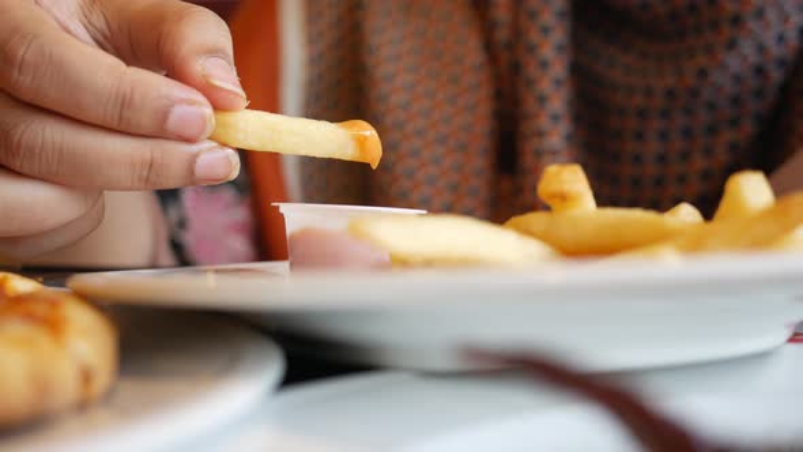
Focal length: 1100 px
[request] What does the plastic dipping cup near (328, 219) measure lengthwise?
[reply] It measures roughly 4.6cm.
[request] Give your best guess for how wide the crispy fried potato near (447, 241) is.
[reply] Something like 1.1cm.
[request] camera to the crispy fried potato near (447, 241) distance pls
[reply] Looks like 27.1cm.
